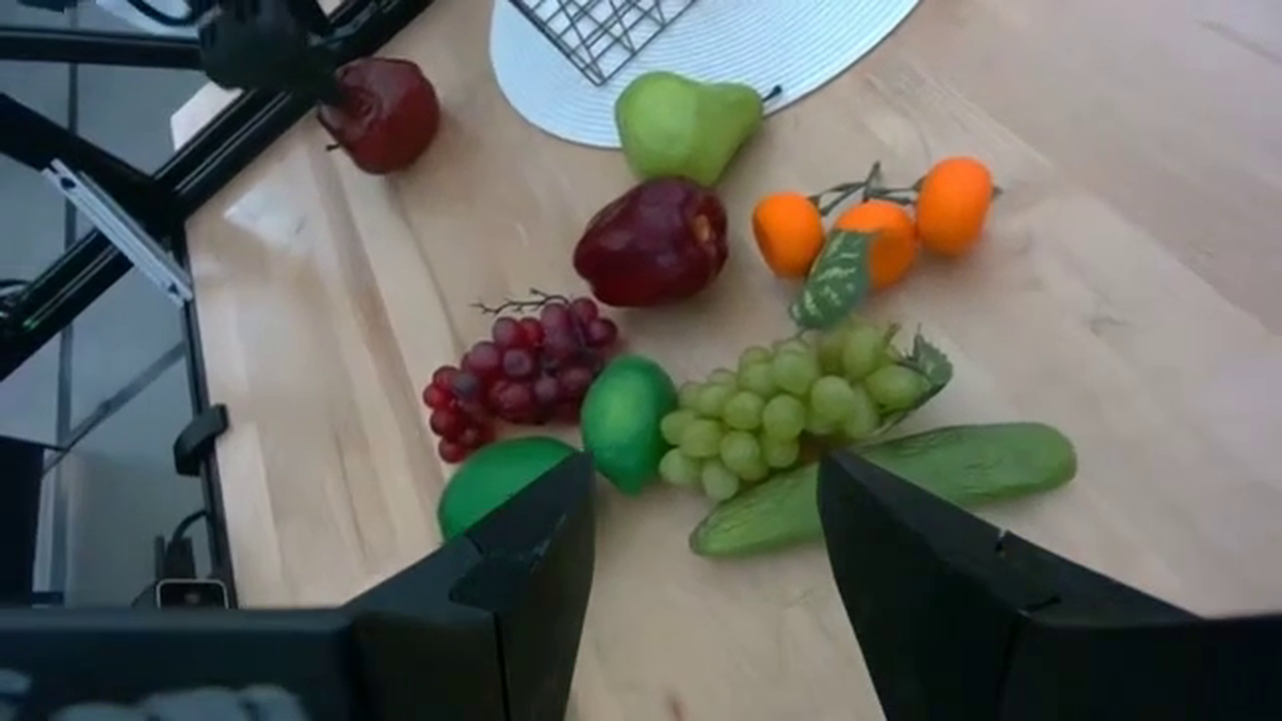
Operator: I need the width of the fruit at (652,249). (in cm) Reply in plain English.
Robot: Width-wise, the fruit at (652,249) comes in at 8 centimeters.
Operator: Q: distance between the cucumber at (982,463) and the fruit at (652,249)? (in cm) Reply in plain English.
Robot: The Euclidean distance from the cucumber at (982,463) to the fruit at (652,249) measures 18 centimeters.
